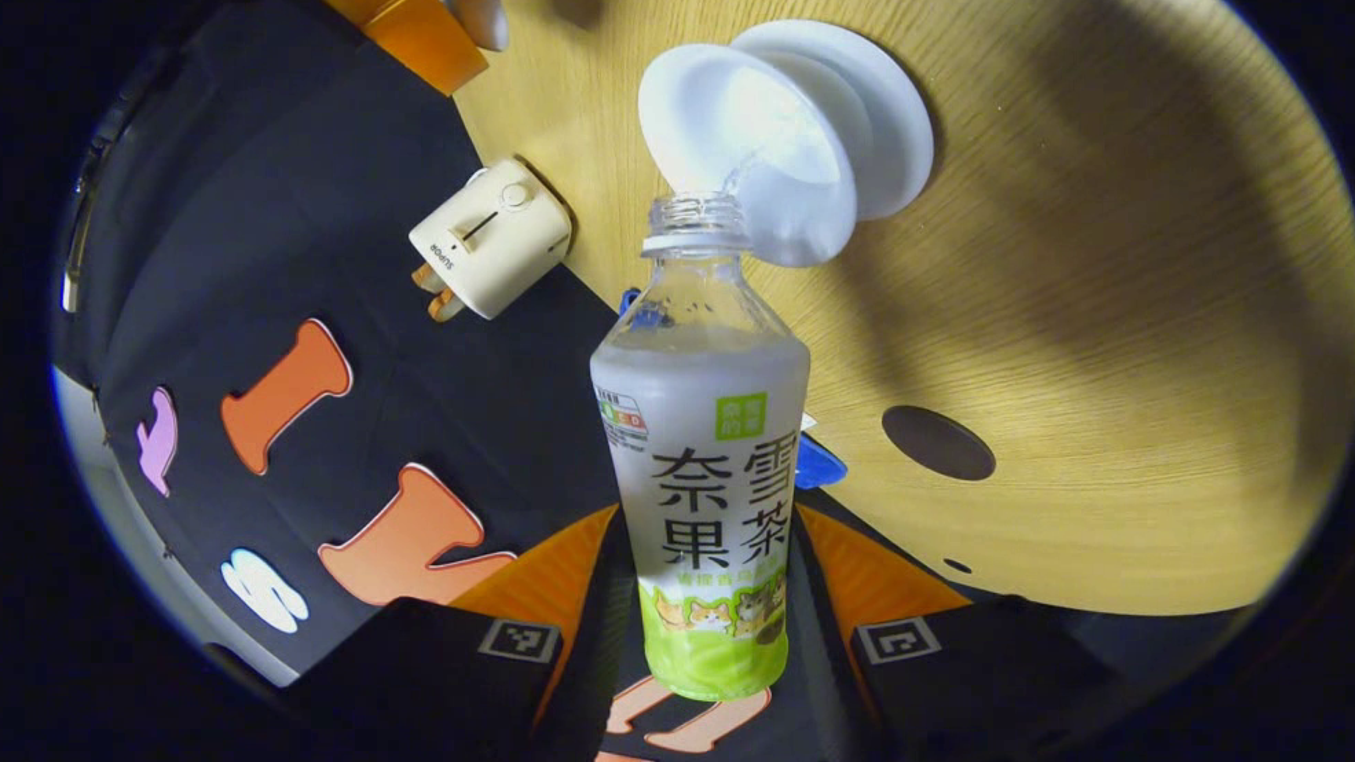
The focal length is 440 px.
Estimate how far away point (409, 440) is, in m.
0.49
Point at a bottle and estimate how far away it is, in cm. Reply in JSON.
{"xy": [698, 361], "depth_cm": 10.0}
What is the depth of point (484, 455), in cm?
53.5
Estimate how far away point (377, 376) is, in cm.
49.4
